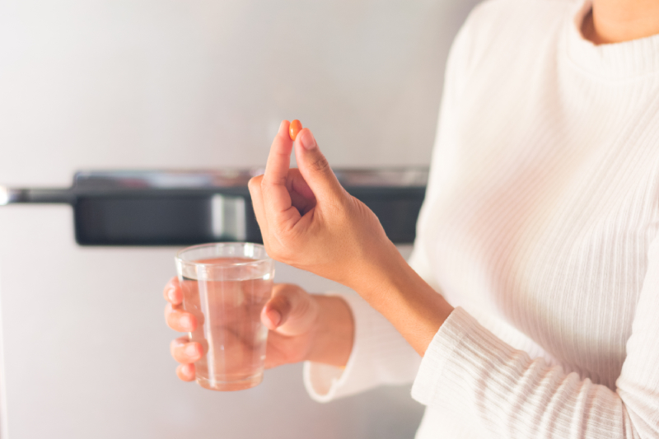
Work out how long the drinking glass near column 226, row 310 is. Report lengths in centimetres. Digits only.

11.8

